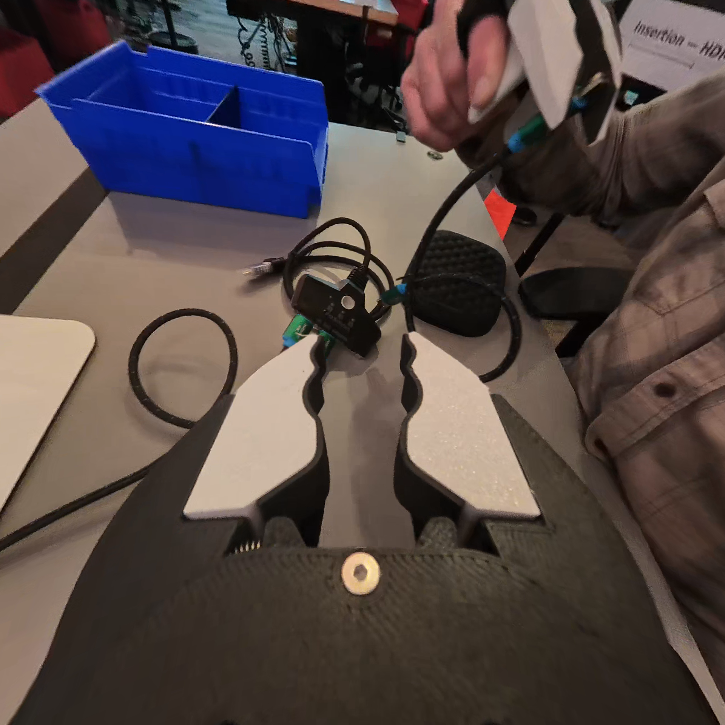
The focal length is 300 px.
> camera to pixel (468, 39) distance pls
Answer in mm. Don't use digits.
One hundred seventy-two millimetres.
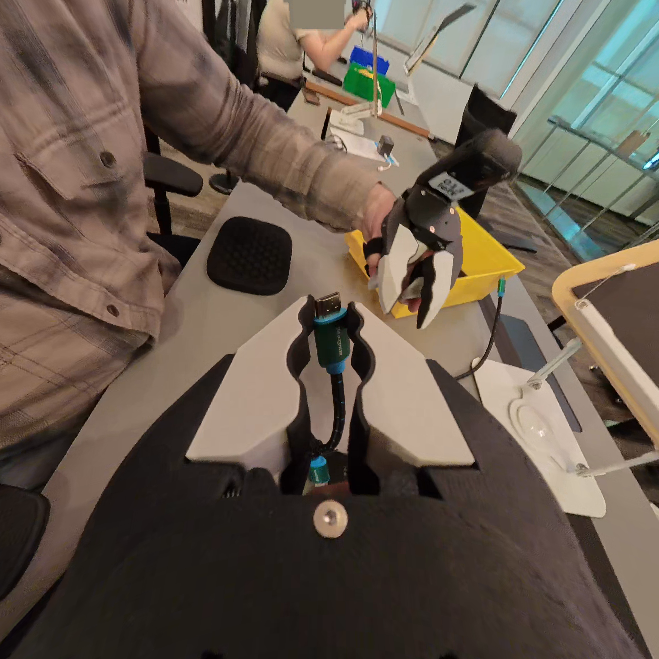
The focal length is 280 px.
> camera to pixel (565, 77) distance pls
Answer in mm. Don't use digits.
Three thousand six hundred fifty-eight millimetres.
